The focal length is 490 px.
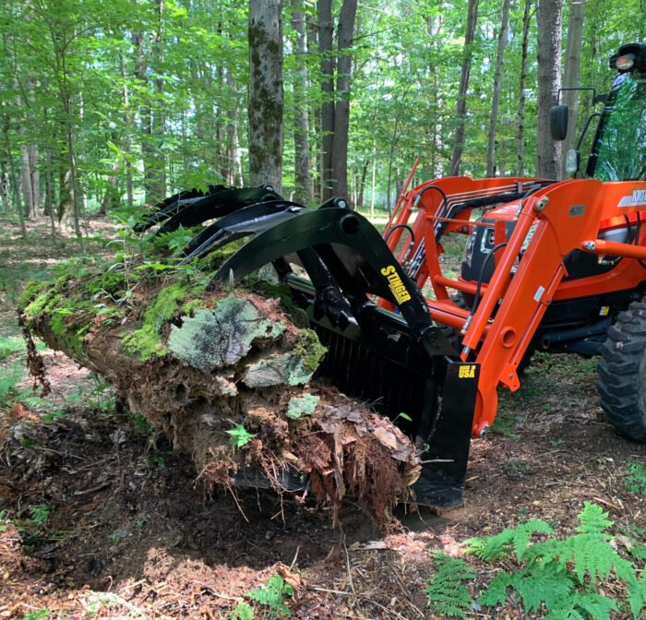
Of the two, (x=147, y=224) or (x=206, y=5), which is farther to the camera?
(x=206, y=5)

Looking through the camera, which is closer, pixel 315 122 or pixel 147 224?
pixel 147 224

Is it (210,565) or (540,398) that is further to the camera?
(540,398)

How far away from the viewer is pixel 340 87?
1199 cm

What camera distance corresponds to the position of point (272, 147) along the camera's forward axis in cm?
524

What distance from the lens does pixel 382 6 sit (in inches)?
1239

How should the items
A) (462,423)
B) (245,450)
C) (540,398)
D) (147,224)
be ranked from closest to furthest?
(245,450) → (462,423) → (147,224) → (540,398)

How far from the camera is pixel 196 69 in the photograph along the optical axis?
9312mm

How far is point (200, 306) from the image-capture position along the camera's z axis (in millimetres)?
2346

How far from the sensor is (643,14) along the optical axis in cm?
1254

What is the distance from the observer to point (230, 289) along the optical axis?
237cm

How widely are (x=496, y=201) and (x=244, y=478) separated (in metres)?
3.41

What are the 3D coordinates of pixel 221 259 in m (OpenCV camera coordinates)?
(-0.67, -0.33, 3.21)

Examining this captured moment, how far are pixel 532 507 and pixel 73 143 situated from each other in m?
9.83

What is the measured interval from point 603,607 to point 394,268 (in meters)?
1.89

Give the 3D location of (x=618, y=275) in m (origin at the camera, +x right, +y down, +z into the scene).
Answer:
(2.43, -0.28, 4.01)

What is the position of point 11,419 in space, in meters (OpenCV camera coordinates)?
(-2.34, 0.82, 3.65)

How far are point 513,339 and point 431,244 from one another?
1568 millimetres

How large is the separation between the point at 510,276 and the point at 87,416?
3411 mm

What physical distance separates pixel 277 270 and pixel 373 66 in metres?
25.8

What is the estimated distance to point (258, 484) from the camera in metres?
2.36

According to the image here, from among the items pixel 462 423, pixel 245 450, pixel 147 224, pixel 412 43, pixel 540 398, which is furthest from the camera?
pixel 412 43

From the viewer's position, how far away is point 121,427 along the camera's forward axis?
3.60m
